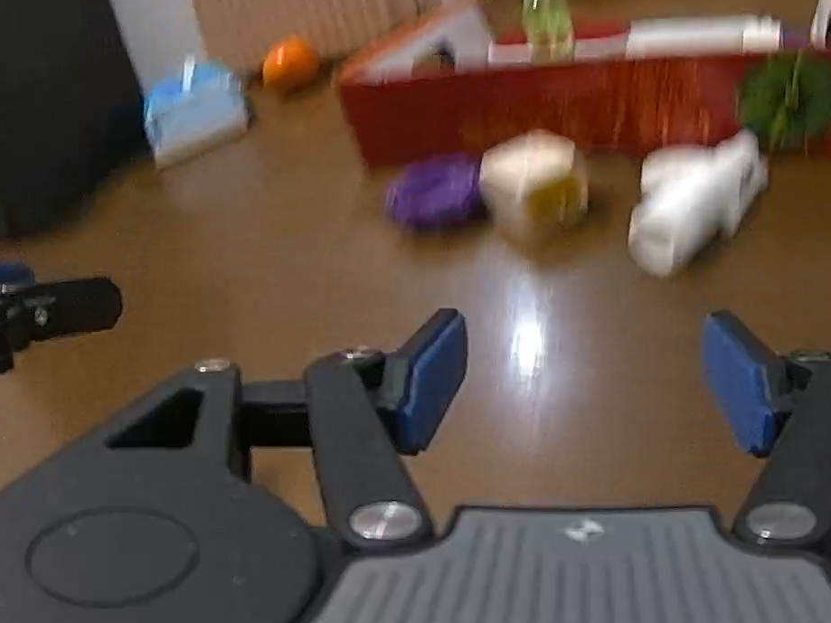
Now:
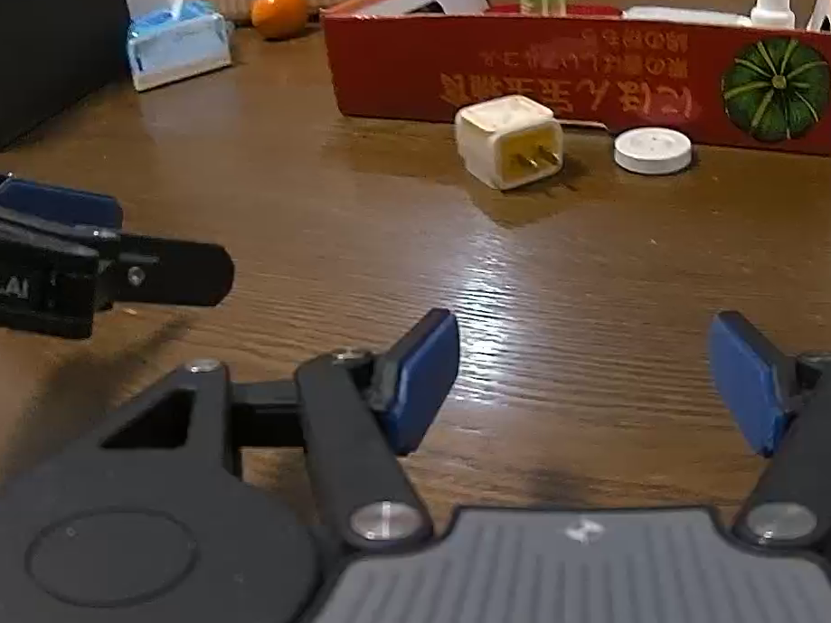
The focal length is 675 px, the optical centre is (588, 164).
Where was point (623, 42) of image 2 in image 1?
[635, 74]
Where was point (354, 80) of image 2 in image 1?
[375, 138]
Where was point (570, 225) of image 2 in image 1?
[603, 260]
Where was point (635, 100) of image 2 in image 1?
[653, 124]
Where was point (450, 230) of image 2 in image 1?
[488, 277]
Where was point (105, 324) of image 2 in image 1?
hidden
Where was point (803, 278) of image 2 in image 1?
out of view
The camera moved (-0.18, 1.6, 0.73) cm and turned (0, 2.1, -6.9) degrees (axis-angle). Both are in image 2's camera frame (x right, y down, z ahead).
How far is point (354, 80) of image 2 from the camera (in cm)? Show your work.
In image 1: (375, 138)
Lens distortion: too large to triangulate
Estimated depth: about 41.4 cm
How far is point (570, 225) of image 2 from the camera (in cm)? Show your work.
In image 1: (603, 260)
Lens distortion: small
With the camera's turn undone = (603, 260) rotated by (0, -2.1, 6.9) degrees = (567, 260)
Disparity in y = 260 - 225 = 35 px
Pixels from centre = 260 - 164 = 96 px
Depth = (focal length * move down - pixels from centre * move ahead) / disparity = (675 * 1.6 - 96 * 0.73) / 35 = (1080 - 70.08) / 35 = 1009.92 / 35 = 28.9 cm
